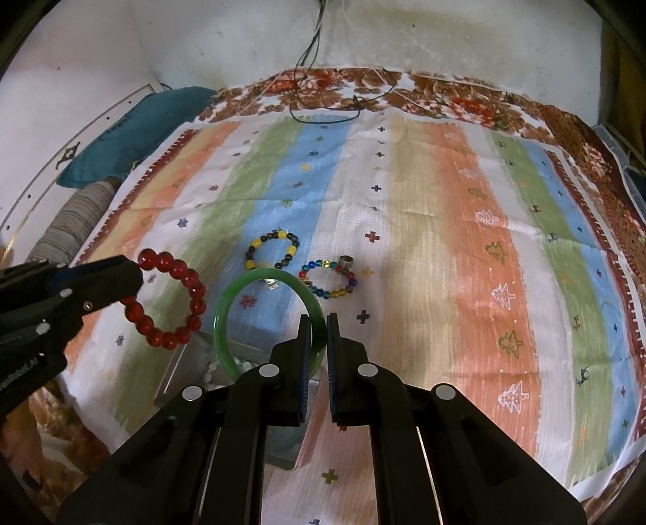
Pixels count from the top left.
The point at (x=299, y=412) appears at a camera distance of sixty-five millimetres.
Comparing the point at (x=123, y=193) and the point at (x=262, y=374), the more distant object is the point at (x=123, y=193).
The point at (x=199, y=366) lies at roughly two hundred twenty-seven millimetres from the camera.
